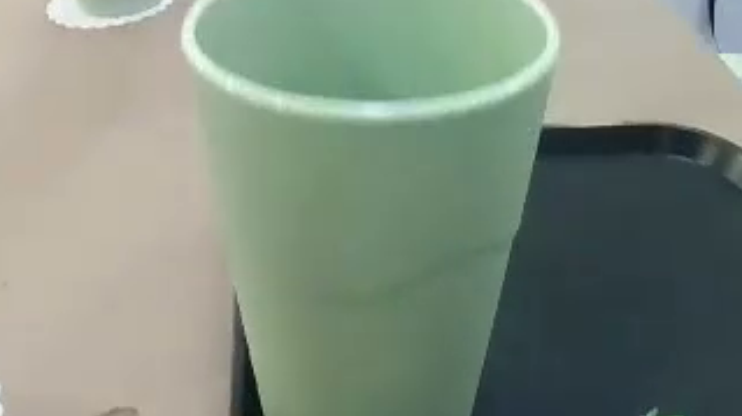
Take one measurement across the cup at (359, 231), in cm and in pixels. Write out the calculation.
Physical span ≈ 7.3 cm
Edges: (230, 258), (523, 198)
Span in pixels = √((523 - 230)² + (258 - 198)²) = 299 px
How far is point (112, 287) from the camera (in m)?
0.342
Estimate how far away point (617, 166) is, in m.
0.427
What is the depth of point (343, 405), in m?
0.219
